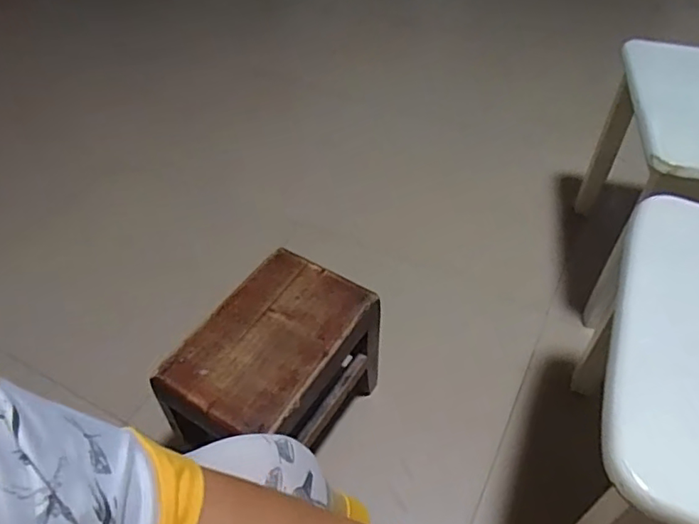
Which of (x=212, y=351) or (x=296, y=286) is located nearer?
(x=212, y=351)

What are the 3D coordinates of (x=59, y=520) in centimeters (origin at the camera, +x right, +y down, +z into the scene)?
(-12.9, 11.5, 24.3)

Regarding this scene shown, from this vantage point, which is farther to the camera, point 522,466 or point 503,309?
point 503,309

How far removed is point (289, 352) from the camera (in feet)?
2.548

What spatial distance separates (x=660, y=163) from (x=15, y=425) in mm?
860

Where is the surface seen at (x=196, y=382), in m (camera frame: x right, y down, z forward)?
(-0.206, 0.163, 0.738)

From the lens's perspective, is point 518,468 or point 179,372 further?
point 518,468

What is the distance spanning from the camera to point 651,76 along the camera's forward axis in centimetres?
109.5

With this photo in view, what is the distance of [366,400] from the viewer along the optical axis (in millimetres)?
1028

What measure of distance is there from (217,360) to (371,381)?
0.363 m

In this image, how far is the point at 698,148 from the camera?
1155 mm

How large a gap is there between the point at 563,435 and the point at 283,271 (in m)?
0.563

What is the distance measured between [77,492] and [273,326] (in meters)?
0.552

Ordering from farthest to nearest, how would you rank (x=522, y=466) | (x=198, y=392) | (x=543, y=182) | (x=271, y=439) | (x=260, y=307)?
1. (x=543, y=182)
2. (x=522, y=466)
3. (x=260, y=307)
4. (x=198, y=392)
5. (x=271, y=439)

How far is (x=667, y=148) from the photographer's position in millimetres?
1175

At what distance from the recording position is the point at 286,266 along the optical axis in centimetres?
87.2

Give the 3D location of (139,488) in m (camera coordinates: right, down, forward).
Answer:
(-0.111, 0.120, 0.291)

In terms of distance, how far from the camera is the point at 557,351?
1.058 metres

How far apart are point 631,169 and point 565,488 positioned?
752 mm

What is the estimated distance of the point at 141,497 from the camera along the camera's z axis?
0.289m

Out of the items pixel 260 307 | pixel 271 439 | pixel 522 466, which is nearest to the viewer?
pixel 271 439

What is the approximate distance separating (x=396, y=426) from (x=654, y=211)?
1.891 ft

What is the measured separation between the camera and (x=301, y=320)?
0.808 m
